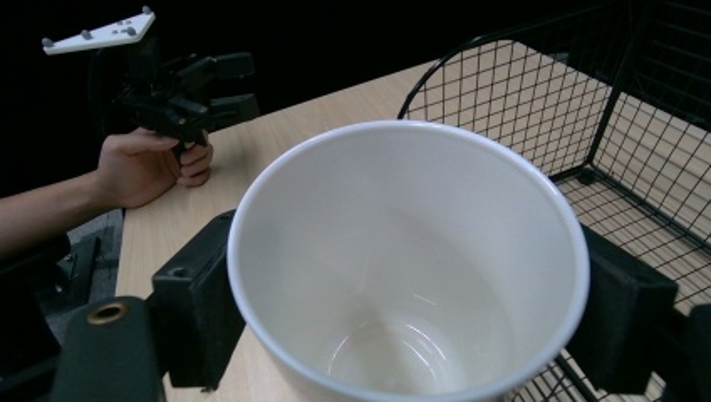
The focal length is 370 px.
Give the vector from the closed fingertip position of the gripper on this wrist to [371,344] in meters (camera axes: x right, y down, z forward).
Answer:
(-0.003, 0.038, 0.005)

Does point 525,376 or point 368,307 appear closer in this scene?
point 525,376

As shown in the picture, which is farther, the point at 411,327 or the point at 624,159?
the point at 624,159

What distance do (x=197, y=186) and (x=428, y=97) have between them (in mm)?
319

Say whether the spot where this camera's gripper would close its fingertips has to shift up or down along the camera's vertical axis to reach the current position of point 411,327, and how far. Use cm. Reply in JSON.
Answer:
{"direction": "down", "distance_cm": 3.3}

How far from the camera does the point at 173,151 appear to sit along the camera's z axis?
1.329 feet

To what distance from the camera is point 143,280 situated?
13.51 inches

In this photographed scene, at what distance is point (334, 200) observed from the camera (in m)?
0.09

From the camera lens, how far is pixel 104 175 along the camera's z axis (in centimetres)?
37.1

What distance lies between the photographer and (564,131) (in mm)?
400

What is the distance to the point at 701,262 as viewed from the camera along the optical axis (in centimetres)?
27.5

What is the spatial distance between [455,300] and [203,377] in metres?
0.07

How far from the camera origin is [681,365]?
2.25 inches

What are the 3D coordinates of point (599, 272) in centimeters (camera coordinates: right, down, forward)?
(4.5, 1.3, 6.6)

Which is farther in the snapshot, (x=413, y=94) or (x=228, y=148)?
(x=228, y=148)

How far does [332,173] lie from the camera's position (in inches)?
3.54

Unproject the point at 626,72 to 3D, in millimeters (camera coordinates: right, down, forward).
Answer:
(214, -102, 283)

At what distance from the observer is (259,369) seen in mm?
268

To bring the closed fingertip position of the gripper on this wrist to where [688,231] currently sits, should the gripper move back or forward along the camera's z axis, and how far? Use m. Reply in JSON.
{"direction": "forward", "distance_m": 0.178}

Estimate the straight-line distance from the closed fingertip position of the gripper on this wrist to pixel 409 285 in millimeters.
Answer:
20

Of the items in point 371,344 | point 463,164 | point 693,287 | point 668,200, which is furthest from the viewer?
point 668,200

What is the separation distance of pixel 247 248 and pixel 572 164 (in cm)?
38.1

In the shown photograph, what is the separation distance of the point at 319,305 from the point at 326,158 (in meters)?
0.04

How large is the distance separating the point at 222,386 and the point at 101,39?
0.962 ft

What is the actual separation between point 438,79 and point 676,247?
13.69 inches

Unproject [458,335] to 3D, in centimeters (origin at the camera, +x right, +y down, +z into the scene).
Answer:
(3.1, 3.9, 10.6)

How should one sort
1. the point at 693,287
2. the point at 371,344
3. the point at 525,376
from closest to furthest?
the point at 525,376 < the point at 371,344 < the point at 693,287
